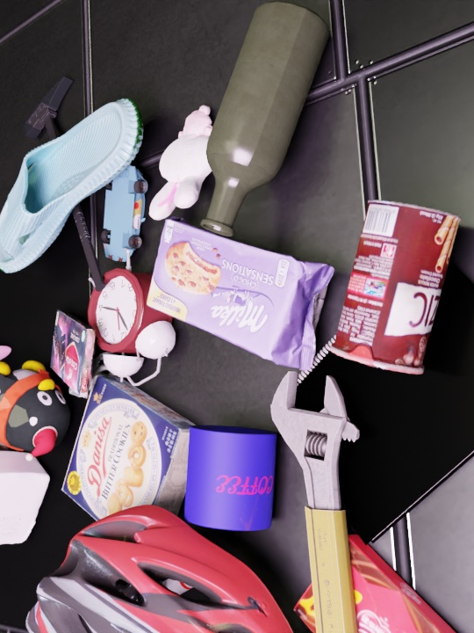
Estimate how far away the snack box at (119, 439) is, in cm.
86.3
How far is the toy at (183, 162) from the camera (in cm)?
83.5
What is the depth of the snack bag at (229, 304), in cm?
76.1
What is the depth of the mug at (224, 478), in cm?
75.1
